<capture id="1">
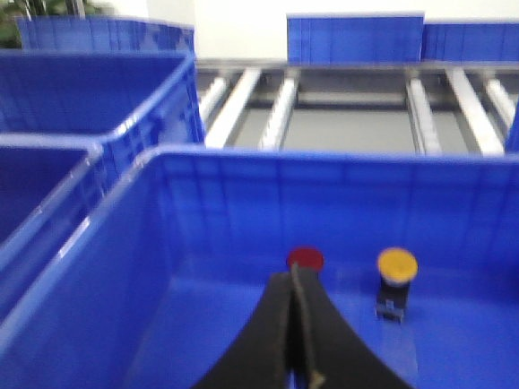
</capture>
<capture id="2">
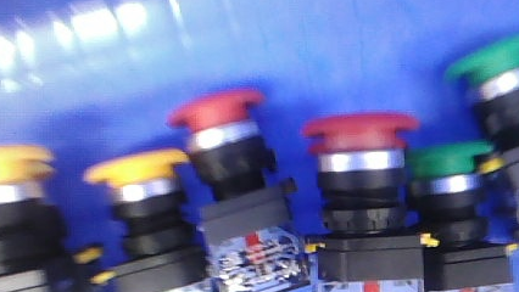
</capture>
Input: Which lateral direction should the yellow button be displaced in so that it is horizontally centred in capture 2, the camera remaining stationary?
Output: right
